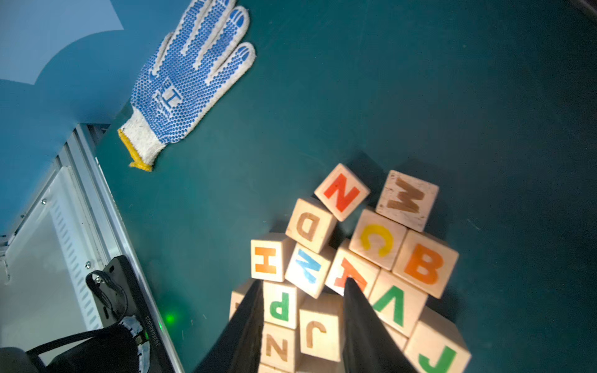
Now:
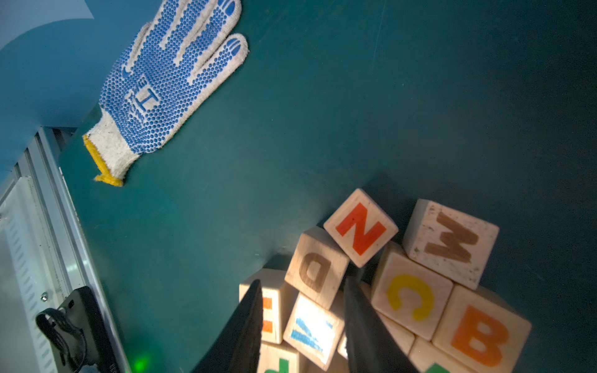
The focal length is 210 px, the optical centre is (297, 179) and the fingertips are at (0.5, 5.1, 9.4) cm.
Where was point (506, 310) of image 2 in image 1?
[442, 245]
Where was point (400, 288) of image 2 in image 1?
[370, 234]
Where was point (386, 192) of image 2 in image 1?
[365, 167]
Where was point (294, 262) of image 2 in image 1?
[292, 220]
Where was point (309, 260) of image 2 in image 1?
[304, 217]
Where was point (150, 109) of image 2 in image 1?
[175, 106]
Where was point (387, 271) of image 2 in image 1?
[360, 223]
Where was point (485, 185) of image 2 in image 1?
[439, 159]
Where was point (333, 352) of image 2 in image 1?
[321, 285]
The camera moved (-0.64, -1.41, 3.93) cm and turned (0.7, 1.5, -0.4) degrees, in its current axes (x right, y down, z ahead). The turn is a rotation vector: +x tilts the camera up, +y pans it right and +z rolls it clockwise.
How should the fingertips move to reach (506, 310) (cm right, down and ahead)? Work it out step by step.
In image 1: (442, 245)
Lens distortion: small
Corrected for the turn = (442, 245) rotated by (-0.7, -1.5, 0.4) degrees = (434, 248)
Parallax in x = 434 − 506 = -72 px
Pixels from centre = 434 − 297 = 137 px
Depth = (focal length × move right − pixels from centre × move ahead) ÷ parallax = (210 × (-0.64) − 137 × 3.93) ÷ (-72) = (-134.4 − 538.41) ÷ (-72) = -672.81 ÷ (-72) = 9.3 cm
Right of the camera ≈ 9.3 cm
Down from the camera ≈ 5.5 cm
Offset = (right, down, depth) − fingertips = (9.3, 5.5, 9.3) − (0.5, 5.1, 9.4) = (8.8, 0.4, -0.1) cm
If I closed now, would that point be between the fingertips? no
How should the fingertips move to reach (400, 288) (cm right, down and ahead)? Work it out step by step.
In image 1: (370, 234)
Lens distortion: small
Corrected for the turn = (370, 234) rotated by (-0.7, -1.5, 0.4) degrees = (364, 237)
Parallax in y = 237 − 288 = -51 px
Pixels from centre = 237 − 179 = 58 px
Depth = (focal length × move down − pixels from centre × move ahead) ÷ parallax = (210 × (-1.41) − 58 × 3.93) ÷ (-51) = (-296.1 − 227.94) ÷ (-51) = -524.04 ÷ (-51) = 10.3 cm
Right of the camera ≈ 5.1 cm
Down from the camera ≈ 5.0 cm
Offset = (right, down, depth) − fingertips = (5.1, 5.0, 10.3) − (0.5, 5.1, 9.4) = (4.6, -0.1, 0.9) cm
If I closed now, would that point be between the fingertips? maybe
